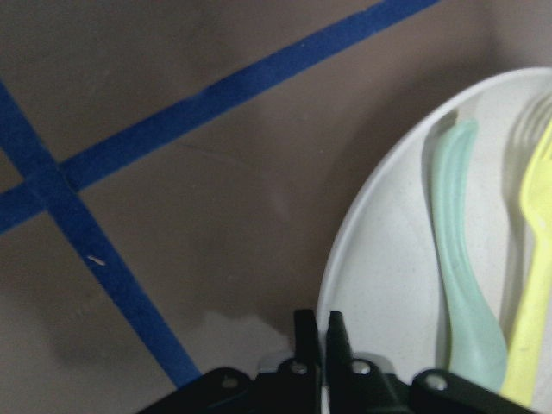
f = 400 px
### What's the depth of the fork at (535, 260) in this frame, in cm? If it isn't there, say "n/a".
20.8 centimetres

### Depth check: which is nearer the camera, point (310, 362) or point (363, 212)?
point (310, 362)

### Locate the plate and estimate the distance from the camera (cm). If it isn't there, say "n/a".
(389, 260), 18.1 centimetres

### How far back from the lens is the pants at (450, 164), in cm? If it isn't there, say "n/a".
n/a

